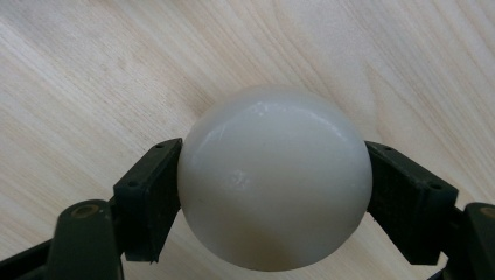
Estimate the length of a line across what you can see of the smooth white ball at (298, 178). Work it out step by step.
Real size ≈ 6.3 cm
Edges: (179, 178), (371, 178)
Size in the image = 371 − 179 = 192 px
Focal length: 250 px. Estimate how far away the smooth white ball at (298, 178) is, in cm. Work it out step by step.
Depth = focal length × real size / size in the image = 250 × 6.3 / 192 = 8.2 cm
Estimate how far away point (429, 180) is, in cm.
6.8
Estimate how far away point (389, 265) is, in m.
0.170
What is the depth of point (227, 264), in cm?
16.4
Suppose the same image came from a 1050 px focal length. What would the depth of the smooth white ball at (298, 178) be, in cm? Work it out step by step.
Depth = focal length × real size / size in the image = 1050 × 6.3 / 192 = 34.5 cm
